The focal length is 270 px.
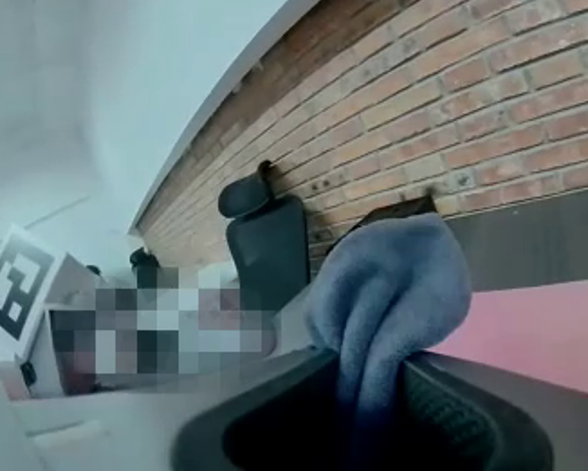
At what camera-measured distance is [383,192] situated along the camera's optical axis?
0.771 metres

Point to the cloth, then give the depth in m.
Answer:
[385,278], 0.107 m

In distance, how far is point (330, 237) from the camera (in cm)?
103.1

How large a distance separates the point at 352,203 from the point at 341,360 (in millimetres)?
809

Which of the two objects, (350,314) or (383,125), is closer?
(350,314)

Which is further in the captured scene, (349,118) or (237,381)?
(349,118)

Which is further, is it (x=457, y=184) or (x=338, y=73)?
(x=338, y=73)

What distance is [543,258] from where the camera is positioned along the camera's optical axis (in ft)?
1.020

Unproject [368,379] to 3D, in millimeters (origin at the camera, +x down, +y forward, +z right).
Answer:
(55, 94, 26)

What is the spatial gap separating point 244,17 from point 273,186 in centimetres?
63.3

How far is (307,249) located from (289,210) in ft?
0.494

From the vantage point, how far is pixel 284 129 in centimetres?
94.5

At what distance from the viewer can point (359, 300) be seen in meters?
0.106

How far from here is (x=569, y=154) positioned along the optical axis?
369 mm

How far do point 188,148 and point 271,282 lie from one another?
99.5 centimetres

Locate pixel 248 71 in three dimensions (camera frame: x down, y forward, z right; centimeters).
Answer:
(-56.1, 87.9, -18.3)

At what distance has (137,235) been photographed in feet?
12.250

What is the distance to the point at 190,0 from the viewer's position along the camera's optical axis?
2.621 ft
